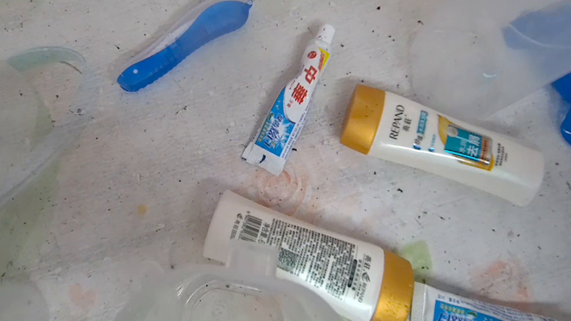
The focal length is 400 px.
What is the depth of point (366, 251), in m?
0.229
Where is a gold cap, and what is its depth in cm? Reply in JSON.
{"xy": [363, 120], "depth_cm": 25.0}
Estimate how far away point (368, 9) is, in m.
0.298
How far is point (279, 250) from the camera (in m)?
0.223
